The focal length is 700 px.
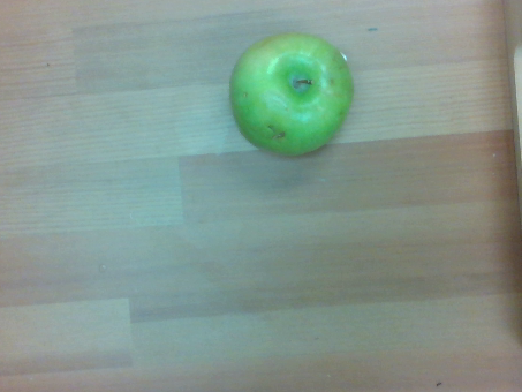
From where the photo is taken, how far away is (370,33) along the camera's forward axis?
16.50 inches

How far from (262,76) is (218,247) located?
0.108 m

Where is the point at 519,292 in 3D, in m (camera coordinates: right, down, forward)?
(0.151, 0.056, 0.418)

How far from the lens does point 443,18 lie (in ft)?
1.378

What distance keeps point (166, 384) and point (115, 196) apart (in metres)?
0.116

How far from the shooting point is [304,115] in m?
0.376

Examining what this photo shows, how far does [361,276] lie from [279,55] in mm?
139

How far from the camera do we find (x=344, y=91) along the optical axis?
38.6 cm

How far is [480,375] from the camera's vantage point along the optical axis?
41.6cm

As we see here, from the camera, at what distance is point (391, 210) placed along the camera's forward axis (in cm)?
41.8

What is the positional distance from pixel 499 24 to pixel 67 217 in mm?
282

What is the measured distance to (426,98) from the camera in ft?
1.375

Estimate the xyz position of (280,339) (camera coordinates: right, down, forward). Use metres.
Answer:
(0.012, 0.085, 0.416)

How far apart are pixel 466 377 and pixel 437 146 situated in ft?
0.448

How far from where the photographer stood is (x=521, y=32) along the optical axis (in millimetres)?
392

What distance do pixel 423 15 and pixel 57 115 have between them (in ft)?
0.747

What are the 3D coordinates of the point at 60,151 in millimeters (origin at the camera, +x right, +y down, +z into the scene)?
(-121, -27, 419)

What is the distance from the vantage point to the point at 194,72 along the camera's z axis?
419mm
